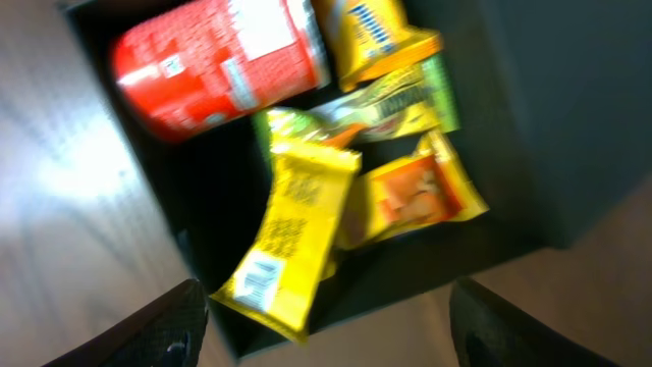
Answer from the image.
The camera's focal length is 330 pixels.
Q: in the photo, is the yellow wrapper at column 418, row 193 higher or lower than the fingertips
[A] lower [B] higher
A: [B] higher
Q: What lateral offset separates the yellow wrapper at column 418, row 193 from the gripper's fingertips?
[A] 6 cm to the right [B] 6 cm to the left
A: [A] 6 cm to the right
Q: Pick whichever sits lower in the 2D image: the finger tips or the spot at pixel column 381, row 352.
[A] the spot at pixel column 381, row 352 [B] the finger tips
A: [A] the spot at pixel column 381, row 352
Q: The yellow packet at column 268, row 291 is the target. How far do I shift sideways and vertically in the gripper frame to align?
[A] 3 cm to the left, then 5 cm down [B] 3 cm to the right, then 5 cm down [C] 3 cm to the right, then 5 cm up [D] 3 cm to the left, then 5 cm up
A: [A] 3 cm to the left, then 5 cm down
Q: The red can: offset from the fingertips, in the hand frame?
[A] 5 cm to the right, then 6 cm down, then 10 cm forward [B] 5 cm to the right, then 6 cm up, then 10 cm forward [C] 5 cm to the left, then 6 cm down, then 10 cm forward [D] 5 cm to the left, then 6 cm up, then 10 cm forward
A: [D] 5 cm to the left, then 6 cm up, then 10 cm forward
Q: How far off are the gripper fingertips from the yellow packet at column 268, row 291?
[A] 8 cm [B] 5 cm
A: [A] 8 cm
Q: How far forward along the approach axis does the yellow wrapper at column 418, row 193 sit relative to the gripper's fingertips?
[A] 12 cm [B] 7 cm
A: [A] 12 cm
